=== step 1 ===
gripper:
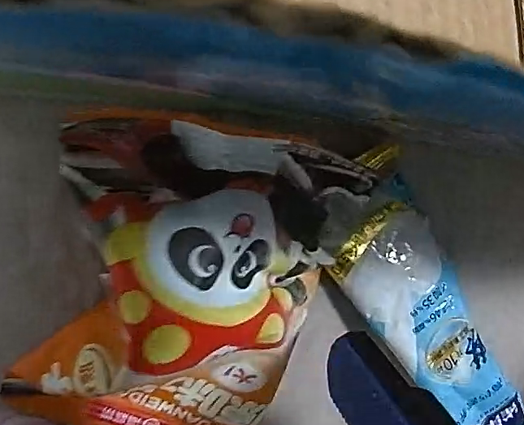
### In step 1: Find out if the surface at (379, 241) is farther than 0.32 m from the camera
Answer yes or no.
no

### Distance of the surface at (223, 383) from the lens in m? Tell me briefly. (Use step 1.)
0.123 m or so.

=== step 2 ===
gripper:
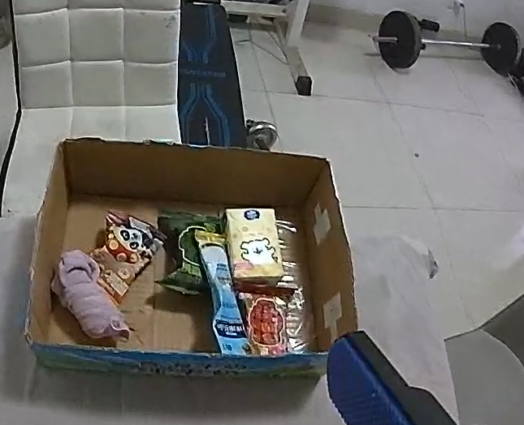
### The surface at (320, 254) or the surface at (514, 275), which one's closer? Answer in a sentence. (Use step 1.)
It looks like the surface at (320, 254) is nearer.

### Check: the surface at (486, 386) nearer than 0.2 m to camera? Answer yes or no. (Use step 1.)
yes

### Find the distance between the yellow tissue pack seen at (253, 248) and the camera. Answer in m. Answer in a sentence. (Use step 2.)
It's about 0.581 m away.

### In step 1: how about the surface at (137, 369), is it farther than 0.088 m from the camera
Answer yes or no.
yes

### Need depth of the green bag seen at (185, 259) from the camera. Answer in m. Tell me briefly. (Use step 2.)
Estimated at 0.560 m.

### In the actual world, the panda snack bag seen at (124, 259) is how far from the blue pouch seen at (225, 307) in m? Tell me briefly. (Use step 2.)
Somewhere around 0.129 m.

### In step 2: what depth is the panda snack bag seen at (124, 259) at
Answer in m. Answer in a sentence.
I'd say 0.549 m.

